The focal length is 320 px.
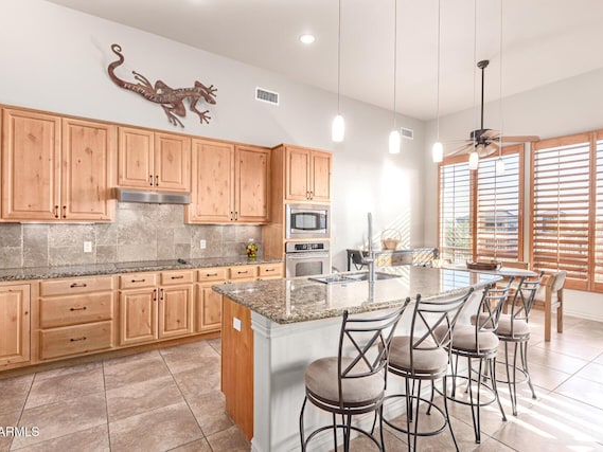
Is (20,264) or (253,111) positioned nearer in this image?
(20,264)

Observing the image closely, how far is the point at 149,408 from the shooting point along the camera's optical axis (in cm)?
256

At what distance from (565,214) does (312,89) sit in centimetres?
449

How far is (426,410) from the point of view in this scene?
2528mm

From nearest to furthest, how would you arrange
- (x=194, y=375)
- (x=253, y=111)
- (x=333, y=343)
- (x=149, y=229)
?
(x=333, y=343), (x=194, y=375), (x=149, y=229), (x=253, y=111)

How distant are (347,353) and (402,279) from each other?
0.86 m

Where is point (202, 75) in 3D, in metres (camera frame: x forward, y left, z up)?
(4.48, 1.36, 2.07)

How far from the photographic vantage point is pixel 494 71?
489 cm

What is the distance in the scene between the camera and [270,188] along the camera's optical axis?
4.82 metres

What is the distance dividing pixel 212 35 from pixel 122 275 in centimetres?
309

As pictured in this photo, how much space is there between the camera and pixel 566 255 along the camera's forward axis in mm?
5046

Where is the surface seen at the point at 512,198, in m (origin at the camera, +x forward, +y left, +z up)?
(5.65, -3.68, 0.48)

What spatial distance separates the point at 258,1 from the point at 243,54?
116 centimetres

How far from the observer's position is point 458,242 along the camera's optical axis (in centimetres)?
652

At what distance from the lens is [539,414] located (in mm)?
2483

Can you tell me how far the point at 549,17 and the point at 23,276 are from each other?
607 cm

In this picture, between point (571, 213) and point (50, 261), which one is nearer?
point (50, 261)

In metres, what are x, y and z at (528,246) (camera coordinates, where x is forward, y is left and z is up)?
(5.46, -3.83, -0.34)

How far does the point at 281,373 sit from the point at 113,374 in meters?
2.15

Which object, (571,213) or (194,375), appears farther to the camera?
(571,213)

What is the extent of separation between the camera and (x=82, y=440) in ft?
7.12

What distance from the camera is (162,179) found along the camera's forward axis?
3962 millimetres

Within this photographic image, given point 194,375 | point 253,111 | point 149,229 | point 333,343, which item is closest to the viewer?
point 333,343
